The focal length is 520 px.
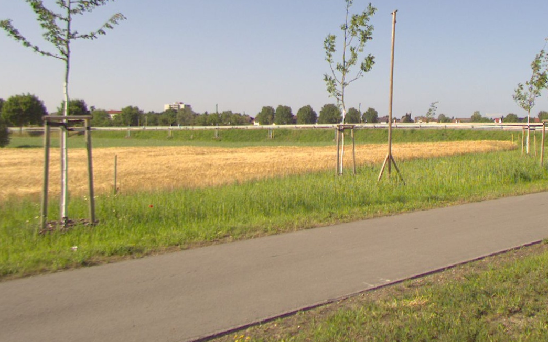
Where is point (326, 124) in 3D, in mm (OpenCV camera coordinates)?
(8255, -6778, 79080)

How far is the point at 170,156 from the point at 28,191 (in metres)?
18.6

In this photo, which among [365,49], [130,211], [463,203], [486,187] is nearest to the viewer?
[130,211]

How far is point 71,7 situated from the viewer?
883 cm

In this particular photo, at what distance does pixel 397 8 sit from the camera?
1291cm

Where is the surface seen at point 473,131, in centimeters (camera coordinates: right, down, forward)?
(2307, -427, 5764)

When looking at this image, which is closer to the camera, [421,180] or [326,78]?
[421,180]

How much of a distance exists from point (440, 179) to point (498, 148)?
880 inches

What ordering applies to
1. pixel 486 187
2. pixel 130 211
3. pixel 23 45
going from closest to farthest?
pixel 23 45
pixel 130 211
pixel 486 187

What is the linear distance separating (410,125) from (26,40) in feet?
206

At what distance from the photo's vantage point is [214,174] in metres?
18.4

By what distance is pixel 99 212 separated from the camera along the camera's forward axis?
9.82 meters

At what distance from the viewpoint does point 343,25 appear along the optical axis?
1720 centimetres

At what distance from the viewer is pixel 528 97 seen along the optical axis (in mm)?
27246

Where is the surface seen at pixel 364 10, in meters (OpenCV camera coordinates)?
(3.13, -5.33, 17.32)

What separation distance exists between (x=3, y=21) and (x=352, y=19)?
1145 cm

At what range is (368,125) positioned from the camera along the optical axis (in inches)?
2866

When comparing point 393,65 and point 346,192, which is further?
point 393,65

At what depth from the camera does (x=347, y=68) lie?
1801 cm

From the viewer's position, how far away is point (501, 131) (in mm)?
54724

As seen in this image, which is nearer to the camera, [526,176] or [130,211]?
[130,211]

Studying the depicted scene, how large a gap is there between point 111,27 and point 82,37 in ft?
1.81

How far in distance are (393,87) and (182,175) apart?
7681mm
